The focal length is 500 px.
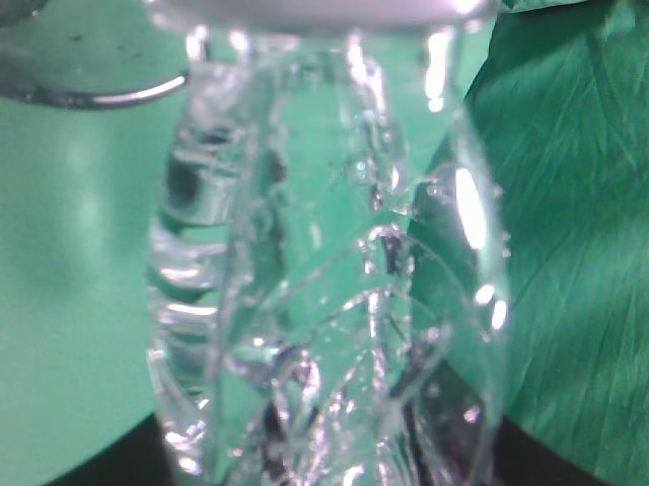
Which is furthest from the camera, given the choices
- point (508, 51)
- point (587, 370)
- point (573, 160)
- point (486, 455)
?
point (508, 51)

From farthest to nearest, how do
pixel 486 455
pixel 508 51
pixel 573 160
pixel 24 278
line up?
1. pixel 508 51
2. pixel 573 160
3. pixel 24 278
4. pixel 486 455

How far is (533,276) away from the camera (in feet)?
1.364

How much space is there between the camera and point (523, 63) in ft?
1.631

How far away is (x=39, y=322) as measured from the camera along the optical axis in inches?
6.07

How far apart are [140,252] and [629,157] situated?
43.0cm

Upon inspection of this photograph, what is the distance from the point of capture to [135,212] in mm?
177

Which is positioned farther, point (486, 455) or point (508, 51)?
point (508, 51)

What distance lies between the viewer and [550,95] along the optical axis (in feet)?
1.571

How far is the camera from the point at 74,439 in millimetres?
177

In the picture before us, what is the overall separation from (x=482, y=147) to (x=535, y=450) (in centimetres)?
42.7

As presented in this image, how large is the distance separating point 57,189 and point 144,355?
3.12 inches

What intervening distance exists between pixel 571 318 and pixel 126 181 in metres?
0.360

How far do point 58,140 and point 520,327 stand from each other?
1.200 feet

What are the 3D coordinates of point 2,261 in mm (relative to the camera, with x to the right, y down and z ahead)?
(-90, 10, 140)

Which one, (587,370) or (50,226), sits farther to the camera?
(587,370)

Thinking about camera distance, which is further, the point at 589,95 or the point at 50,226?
the point at 589,95

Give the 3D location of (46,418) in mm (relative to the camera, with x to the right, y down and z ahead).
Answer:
(-92, 64, 165)

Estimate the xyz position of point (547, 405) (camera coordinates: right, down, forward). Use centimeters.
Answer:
(16.7, 13.7, 38.1)

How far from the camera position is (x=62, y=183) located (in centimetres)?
15.1

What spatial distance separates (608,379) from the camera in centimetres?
38.2

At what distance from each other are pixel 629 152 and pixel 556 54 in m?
0.123

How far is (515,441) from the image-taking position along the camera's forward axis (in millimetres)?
76
